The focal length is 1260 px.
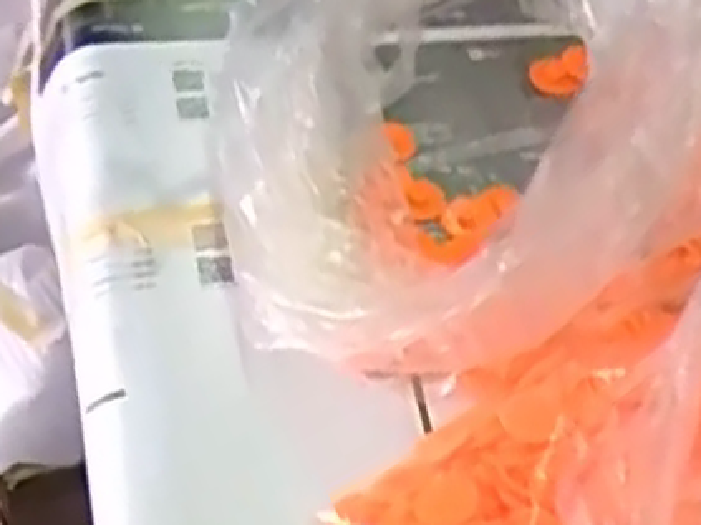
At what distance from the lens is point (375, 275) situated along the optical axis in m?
0.467

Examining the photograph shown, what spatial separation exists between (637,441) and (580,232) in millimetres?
75

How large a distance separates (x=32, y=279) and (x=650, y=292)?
0.296 metres

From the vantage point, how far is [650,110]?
445 mm

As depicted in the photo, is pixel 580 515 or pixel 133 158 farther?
pixel 133 158

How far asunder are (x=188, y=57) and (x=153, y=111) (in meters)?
0.038

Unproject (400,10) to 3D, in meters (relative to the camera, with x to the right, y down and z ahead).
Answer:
(0.021, -0.108, 0.551)

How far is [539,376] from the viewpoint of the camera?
1.455 feet

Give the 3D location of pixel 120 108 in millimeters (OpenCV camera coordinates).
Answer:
(-98, -65, 538)

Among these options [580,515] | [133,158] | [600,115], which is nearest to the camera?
[580,515]

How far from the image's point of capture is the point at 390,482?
1.367 feet

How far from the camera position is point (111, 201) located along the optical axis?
50.9 centimetres

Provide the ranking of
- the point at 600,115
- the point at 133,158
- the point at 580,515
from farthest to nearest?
the point at 133,158 → the point at 600,115 → the point at 580,515

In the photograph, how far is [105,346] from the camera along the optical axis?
1.517ft

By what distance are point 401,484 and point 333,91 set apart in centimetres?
18.3

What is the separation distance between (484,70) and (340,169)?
11.0 centimetres

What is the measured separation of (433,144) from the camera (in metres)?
0.541

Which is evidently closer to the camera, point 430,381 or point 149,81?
point 430,381

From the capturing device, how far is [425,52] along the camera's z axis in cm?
56.7

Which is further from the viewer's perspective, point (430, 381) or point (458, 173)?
point (458, 173)

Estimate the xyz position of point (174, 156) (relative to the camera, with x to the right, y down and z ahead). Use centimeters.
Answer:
(-7.3, -4.4, 52.8)

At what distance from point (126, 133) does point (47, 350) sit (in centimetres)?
11.0

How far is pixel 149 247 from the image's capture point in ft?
1.612
